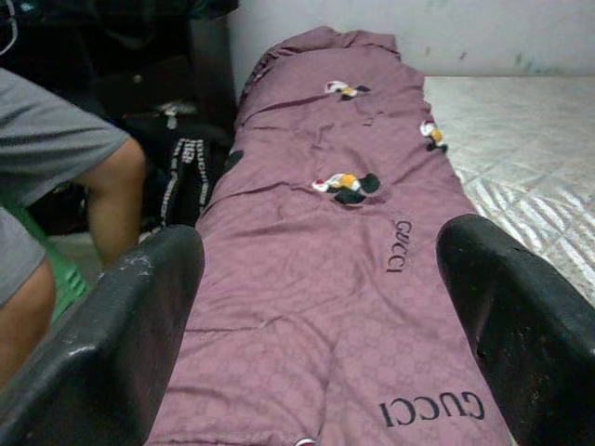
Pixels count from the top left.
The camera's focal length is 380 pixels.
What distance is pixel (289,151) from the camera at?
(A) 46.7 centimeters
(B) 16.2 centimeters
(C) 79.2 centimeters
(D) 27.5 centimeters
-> (C)
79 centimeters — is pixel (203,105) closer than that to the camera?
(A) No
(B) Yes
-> (A)
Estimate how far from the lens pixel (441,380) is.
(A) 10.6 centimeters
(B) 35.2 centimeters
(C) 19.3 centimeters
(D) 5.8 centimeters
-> (B)
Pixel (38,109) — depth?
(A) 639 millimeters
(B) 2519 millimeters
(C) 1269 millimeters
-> (A)
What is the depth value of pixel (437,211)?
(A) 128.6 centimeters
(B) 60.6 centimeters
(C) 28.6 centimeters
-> (B)
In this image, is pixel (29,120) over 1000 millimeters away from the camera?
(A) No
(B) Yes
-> (A)
